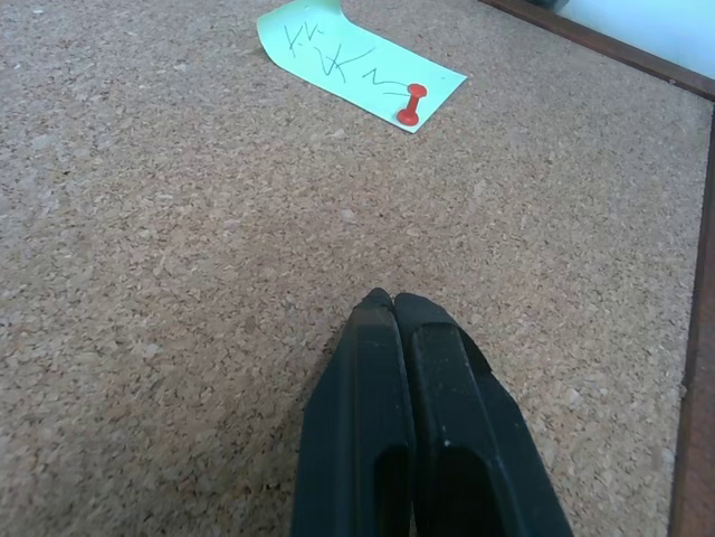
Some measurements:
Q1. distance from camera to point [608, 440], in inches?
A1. 3.9 in

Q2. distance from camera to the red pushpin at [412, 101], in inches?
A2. 5.9 in

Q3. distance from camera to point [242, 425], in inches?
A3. 3.4 in

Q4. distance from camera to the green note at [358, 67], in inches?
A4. 6.7 in

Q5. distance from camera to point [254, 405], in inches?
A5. 3.5 in

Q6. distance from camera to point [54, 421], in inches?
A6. 3.2 in

